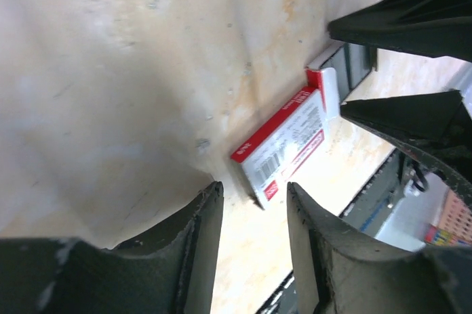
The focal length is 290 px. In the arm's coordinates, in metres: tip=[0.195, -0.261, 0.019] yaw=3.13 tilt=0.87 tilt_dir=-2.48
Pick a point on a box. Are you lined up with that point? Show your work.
Box: pixel (274, 151)
Spot straight below the gripper: (246, 185)
Error right in the image ≈ 0.019 m
Error up in the image ≈ 0.015 m
Image right, in the arm's axes = (cos(yaw), sin(yaw)) = (cos(3.13), sin(3.13)) = (-1.000, 0.012)
Image up, in the arm's axes = (-sin(yaw), cos(yaw)) = (-0.012, -1.000)
Move = error right * image right + error up * image up = 0.019 * (-1.000, 0.012) + 0.015 * (-0.012, -1.000) = (-0.019, -0.015) m
New position = tip + move = (0.195, -0.261) + (-0.019, -0.015) = (0.176, -0.276) m
Distance to move = sqrt((-0.019)^2 + (-0.015)^2) = 0.024 m
Lined up (within 0.02 m)? 0.024 >= 0.02, so no
